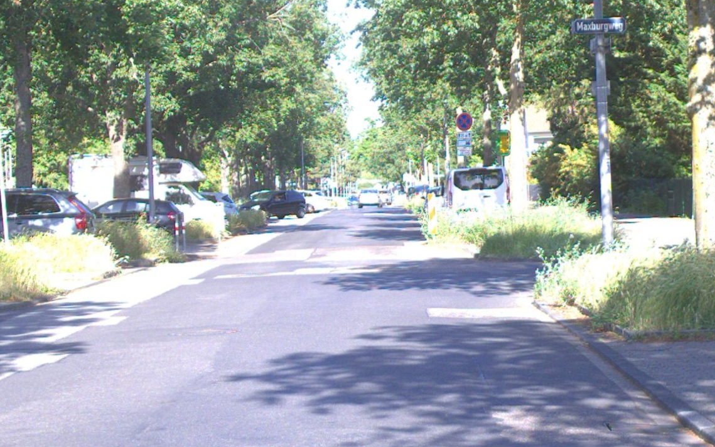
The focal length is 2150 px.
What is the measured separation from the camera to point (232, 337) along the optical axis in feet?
71.9

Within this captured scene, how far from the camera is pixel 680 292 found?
20.4 m

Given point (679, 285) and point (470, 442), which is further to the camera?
point (679, 285)

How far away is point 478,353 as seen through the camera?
63.5 ft

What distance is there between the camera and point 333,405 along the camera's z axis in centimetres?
1488

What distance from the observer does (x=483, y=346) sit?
20.2m

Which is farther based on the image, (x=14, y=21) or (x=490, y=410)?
(x=14, y=21)

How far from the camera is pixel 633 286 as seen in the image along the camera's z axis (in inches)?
892

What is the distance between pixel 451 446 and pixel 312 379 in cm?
427

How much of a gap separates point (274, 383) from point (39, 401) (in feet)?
5.88

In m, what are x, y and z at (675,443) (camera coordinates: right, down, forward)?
(1.94, 1.33, 13.06)

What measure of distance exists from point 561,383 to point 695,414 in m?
2.43

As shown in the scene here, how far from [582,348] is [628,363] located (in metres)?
1.50

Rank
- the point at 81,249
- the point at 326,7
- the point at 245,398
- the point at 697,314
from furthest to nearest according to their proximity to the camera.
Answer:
1. the point at 326,7
2. the point at 81,249
3. the point at 697,314
4. the point at 245,398

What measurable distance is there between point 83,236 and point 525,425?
27.9 meters

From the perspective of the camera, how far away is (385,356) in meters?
18.9

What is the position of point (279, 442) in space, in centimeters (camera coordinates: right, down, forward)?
(-46, 129, 1277)

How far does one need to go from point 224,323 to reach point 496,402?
31.3ft

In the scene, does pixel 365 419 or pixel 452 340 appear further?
pixel 452 340

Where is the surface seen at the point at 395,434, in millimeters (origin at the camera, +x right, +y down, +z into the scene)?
(235, 1281, 13169)

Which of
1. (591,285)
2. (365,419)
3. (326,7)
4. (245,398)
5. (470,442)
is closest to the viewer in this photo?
(470,442)

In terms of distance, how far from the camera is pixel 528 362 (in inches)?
720

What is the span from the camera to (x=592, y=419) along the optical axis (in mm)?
14101
